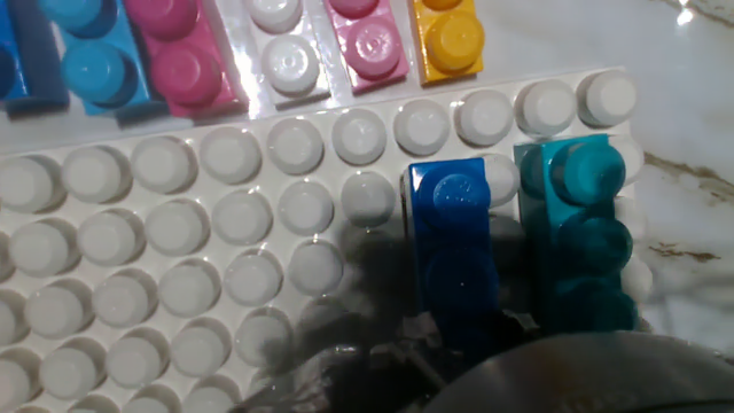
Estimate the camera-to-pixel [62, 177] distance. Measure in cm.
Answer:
24.2 cm
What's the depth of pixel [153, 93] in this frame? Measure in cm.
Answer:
24.4 cm
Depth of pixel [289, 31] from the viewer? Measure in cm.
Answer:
25.9 cm
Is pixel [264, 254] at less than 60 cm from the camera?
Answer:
yes
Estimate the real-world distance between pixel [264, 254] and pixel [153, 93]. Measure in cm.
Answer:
9.2 cm
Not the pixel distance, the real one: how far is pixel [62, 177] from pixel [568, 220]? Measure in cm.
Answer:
23.4 cm
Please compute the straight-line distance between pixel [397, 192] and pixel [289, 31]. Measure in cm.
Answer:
9.7 cm
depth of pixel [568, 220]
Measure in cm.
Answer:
23.7 cm
